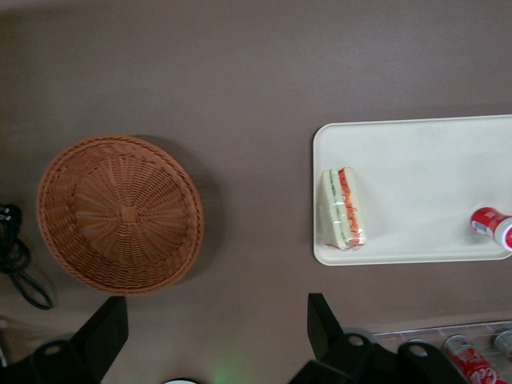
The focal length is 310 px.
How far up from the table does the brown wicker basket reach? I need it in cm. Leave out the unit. 5.8
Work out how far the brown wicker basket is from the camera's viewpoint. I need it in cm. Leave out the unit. 58.1
